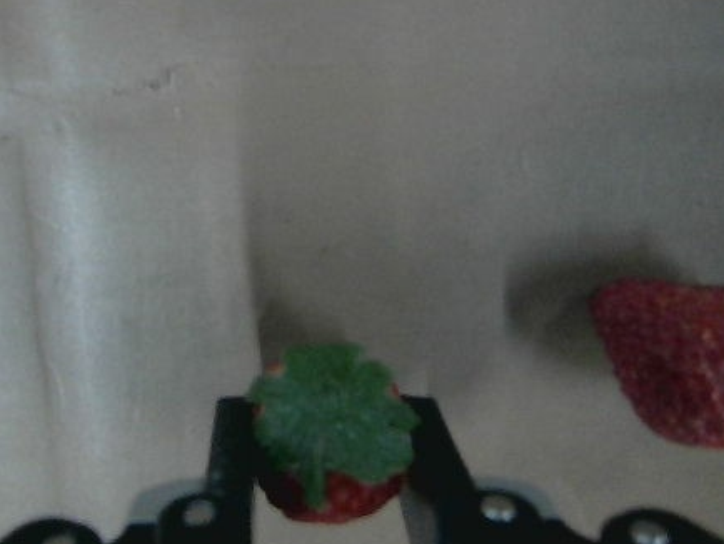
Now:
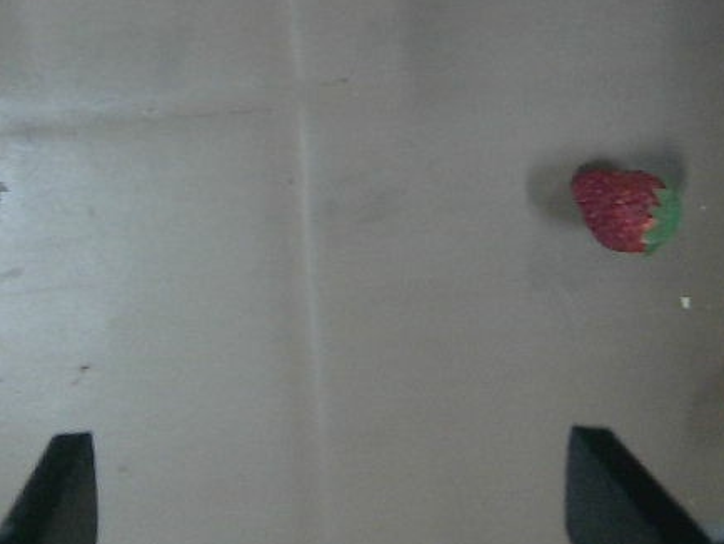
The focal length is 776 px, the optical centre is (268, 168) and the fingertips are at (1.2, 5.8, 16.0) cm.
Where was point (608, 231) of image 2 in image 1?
[668, 408]
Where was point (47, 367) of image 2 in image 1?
out of view
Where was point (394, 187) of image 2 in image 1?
[256, 295]
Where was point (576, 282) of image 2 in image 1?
[591, 477]
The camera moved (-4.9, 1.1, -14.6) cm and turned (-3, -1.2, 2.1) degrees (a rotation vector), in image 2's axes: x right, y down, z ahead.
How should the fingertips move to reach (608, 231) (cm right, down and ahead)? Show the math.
Same point in image 1: (668, 408)
Lens distortion: small
Corrected for the turn = (668, 408) rotated by (3, 1.2, -2.1) degrees = (691, 352)
Disparity in y = 352 - 231 = 121 px
Pixels from centre = 352 - 168 = 184 px
Depth = (focal length · move down - pixels from centre · move ahead) / disparity = (776 · 1.1 - 184 · (-14.6)) / 121 = (853.6 - (-2686.4)) / 121 = 3540 / 121 = 29.3 cm
Right of the camera = (x - centre x) · depth / focal length = (608 - 268) · 29.3 / 776 = 12.8 cm
Down from the camera = (y - centre y) · depth / focal length = (231 - 168) · 29.3 / 776 = 2.4 cm
From the fingertips = (right, down, depth) - fingertips = (12.8, 2.4, 29.3) - (1.2, 5.8, 16.0) = (11.6, -3.4, 13.3) cm
Between the fingers? no
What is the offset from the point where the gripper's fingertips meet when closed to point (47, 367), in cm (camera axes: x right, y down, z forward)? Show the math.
Same point in image 1: out of view, so can't triangulate
Depth by eye ≈ 32.8 cm
Right of the camera = (x - centre x) · depth / focal length = (47 - 268) · 32.8 / 776 = -9.3 cm
Down from the camera = (y - centre y) · depth / focal length = (367 - 168) · 32.8 / 776 = 8.4 cm
From the fingertips = (right, down, depth) - fingertips = (-9.3, 8.4, 32.8) - (1.2, 5.8, 16.0) = (-10.5, 2.6, 16.8) cm
Between the fingers? no
